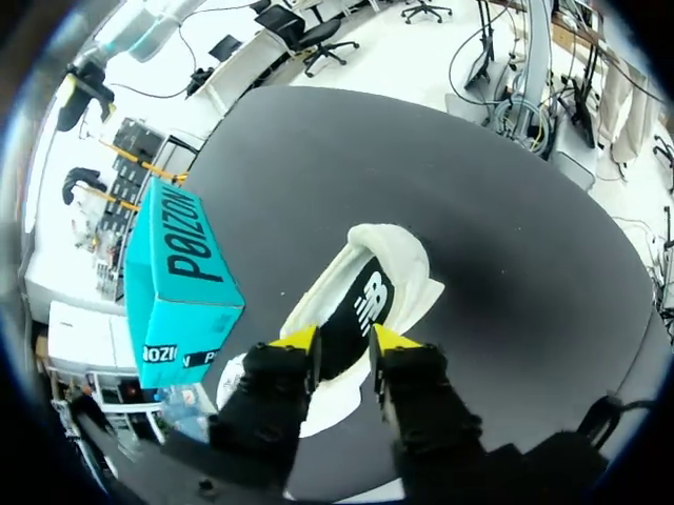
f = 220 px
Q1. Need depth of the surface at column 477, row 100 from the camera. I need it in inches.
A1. 25.2 inches.

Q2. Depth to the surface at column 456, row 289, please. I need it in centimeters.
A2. 20.6 centimeters.

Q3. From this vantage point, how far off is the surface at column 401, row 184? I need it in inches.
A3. 10.3 inches.

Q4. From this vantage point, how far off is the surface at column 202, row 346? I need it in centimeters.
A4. 30.7 centimeters.

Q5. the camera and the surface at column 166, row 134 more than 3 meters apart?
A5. No.

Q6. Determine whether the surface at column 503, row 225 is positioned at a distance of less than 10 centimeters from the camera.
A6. No.

